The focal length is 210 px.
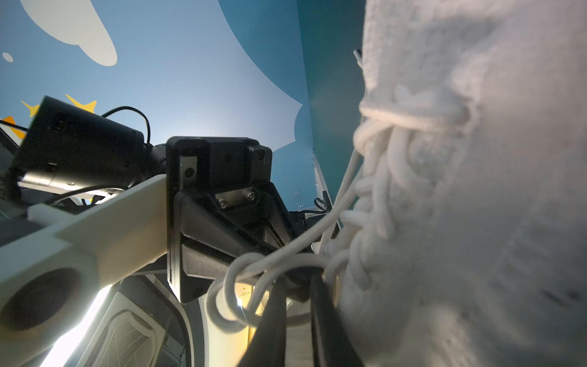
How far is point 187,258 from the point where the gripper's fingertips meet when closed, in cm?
7.0

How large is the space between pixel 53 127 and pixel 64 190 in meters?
0.062

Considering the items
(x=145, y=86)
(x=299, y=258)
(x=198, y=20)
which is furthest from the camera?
(x=145, y=86)

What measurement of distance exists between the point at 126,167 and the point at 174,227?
0.082m

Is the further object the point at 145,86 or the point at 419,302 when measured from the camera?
the point at 145,86

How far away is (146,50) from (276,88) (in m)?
0.363

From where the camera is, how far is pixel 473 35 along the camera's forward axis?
4.8cm

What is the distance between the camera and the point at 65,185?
14.9cm

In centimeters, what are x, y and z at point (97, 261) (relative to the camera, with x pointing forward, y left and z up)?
(11.2, 10.8, -4.8)

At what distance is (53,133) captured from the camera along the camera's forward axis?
5.20 inches

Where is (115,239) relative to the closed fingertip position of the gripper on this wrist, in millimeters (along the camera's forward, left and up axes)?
(22, 102, 13)

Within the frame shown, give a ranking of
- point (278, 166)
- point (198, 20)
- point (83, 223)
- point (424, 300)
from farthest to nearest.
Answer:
point (278, 166)
point (198, 20)
point (83, 223)
point (424, 300)

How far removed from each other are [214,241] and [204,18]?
2.049ft

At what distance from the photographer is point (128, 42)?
1.806 ft

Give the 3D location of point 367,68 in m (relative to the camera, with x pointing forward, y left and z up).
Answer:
(0.070, -0.024, 0.032)

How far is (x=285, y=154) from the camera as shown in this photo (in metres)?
0.762

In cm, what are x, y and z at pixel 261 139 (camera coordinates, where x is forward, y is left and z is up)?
(72.0, 12.5, 9.5)

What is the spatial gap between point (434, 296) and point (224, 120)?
2.289 ft

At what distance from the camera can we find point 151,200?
12.8cm

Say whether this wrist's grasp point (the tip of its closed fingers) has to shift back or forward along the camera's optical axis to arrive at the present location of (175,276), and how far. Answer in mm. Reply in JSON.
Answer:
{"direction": "forward", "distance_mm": 36}

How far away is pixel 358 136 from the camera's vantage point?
0.231 feet

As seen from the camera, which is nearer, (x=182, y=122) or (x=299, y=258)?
(x=299, y=258)

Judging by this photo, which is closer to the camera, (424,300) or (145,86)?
(424,300)

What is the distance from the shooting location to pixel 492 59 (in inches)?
1.53

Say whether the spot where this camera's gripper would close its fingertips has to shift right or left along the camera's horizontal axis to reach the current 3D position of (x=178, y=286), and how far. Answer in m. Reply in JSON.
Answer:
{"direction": "left", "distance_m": 0.073}

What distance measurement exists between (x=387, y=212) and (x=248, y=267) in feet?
0.200

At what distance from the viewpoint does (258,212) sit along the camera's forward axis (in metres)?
0.144
